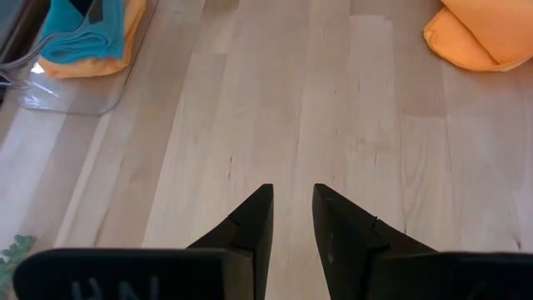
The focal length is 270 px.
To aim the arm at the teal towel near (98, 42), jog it 20 cm left and 7 cm up.
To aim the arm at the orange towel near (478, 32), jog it 20 cm right and 8 cm up.
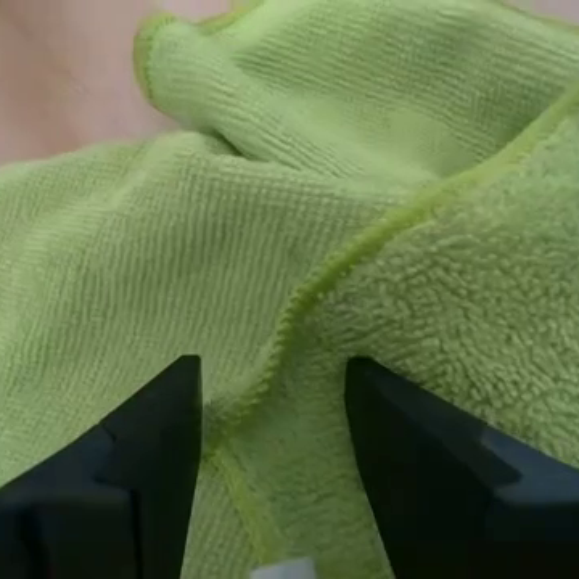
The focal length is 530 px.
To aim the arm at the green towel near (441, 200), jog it 3 cm right and 4 cm up.
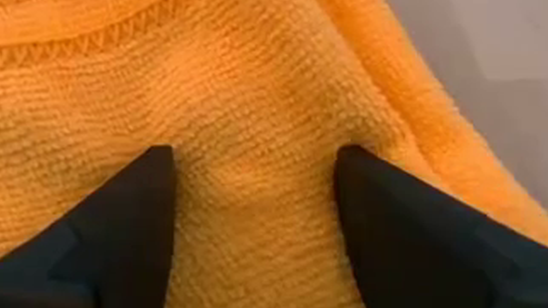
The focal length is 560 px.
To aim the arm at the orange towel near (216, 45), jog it 1 cm left and 2 cm up.
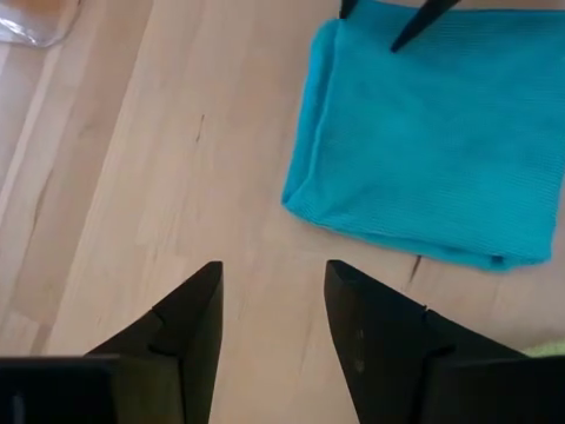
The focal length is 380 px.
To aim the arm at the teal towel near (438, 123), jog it 12 cm right and 3 cm up.
